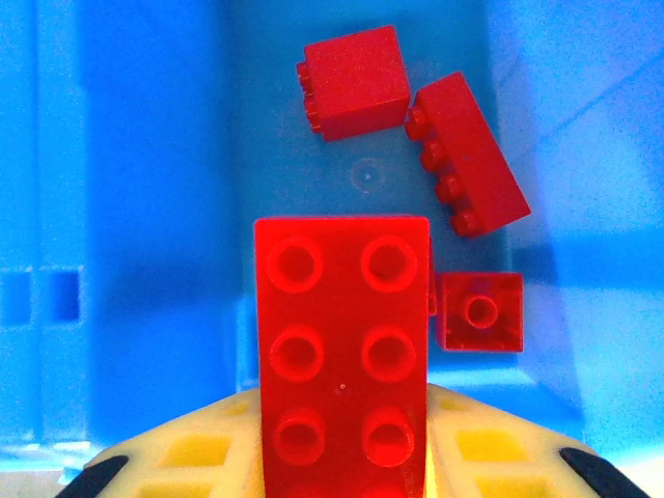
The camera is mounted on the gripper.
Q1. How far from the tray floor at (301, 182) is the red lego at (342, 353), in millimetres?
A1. approximately 135mm

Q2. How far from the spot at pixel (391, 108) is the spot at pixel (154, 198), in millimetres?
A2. approximately 103mm

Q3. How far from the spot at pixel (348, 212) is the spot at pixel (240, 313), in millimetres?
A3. approximately 69mm

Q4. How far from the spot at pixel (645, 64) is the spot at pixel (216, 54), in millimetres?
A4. approximately 159mm

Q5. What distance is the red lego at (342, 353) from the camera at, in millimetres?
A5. approximately 71mm

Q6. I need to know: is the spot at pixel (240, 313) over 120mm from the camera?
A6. yes

